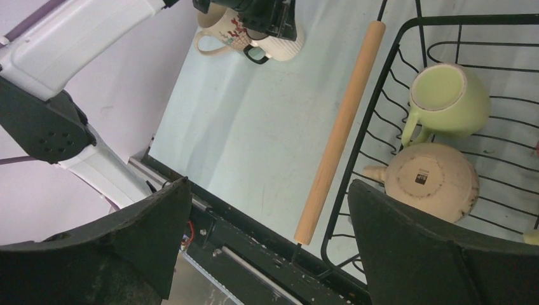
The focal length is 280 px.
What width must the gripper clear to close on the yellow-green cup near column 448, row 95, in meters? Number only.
0.093
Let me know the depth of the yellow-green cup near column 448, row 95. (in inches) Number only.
11.7
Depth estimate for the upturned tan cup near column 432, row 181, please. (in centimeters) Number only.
29.8
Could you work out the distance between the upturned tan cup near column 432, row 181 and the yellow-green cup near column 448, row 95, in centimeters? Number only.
9.6
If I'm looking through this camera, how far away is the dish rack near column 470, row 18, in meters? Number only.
0.284
